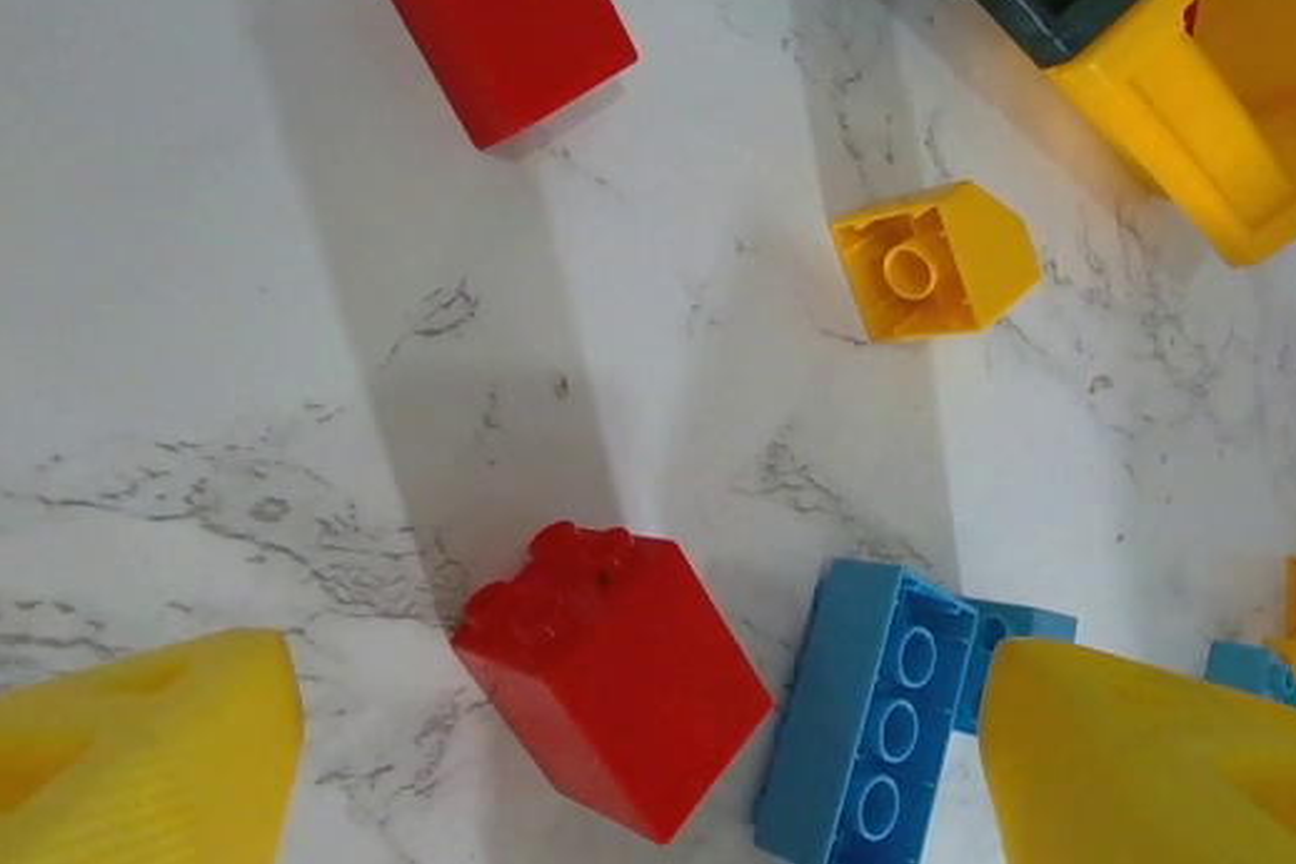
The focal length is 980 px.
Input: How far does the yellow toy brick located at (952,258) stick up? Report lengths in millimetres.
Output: 32
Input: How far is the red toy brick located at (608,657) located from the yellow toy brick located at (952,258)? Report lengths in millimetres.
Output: 120
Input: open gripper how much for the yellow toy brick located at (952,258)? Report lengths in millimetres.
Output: 40
